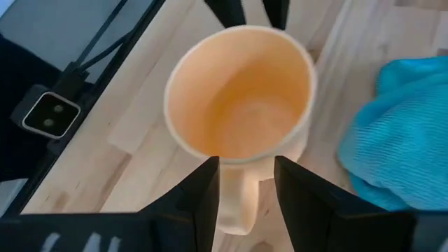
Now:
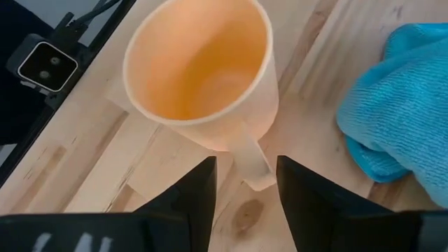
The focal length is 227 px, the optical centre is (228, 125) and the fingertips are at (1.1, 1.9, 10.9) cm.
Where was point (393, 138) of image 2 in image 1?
[396, 178]
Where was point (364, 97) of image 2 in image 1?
[363, 137]
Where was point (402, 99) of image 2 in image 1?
[400, 138]
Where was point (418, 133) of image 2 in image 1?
[419, 173]
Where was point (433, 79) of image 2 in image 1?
[427, 119]
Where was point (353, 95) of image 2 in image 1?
[352, 134]
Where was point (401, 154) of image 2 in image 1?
[406, 194]
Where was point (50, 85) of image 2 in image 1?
[54, 131]
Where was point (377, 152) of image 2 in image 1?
[381, 189]
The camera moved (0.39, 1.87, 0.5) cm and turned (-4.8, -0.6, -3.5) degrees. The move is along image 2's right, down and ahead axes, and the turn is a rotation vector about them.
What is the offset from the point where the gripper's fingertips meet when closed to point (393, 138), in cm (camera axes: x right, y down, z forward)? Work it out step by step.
Match in image 1: (396, 178)
Lens distortion: small
Without the rotation = (396, 178) rotated by (4.8, 0.6, 3.5) degrees = (394, 169)
Parallax in y = 169 - 138 = 31 px
Pixels from centre = 169 - 125 = 44 px
Depth = (focal length · move down - pixels from centre · move ahead) / parallax = (227 · 1.87 - 44 · 0.5) / 31 = (424.49 - 22) / 31 = 402.49 / 31 = 13.0 cm
Right of the camera ≈ 9.6 cm
Down from the camera ≈ 0.8 cm
Offset = (right, down, depth) - fingertips = (9.6, 0.8, 13.0) - (1.1, 1.9, 10.9) = (8.5, -1.1, 2.1) cm
Between the fingers? no
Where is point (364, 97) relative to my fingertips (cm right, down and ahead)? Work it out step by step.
Match in image 1: (363, 137)
Lens distortion: small
Without the rotation = (363, 137) rotated by (4.8, 0.6, 3.5) degrees = (365, 126)
Parallax in y = 126 - 97 = 29 px
Pixels from centre = 126 - 125 = 1 px
Depth = (focal length · move down - pixels from centre · move ahead) / parallax = (227 · 1.87 - 1 · 0.5) / 29 = (424.49 - 0.5) / 29 = 423.99 / 29 = 14.6 cm
Right of the camera = (x - centre x) · depth / focal length = (364 - 228) · 14.6 / 227 = 8.7 cm
Down from the camera = (y - centre y) · depth / focal length = (97 - 125) · 14.6 / 227 = -1.8 cm
Offset = (right, down, depth) - fingertips = (8.7, -1.8, 14.6) - (1.1, 1.9, 10.9) = (7.6, -3.7, 3.7) cm
Between the fingers? no
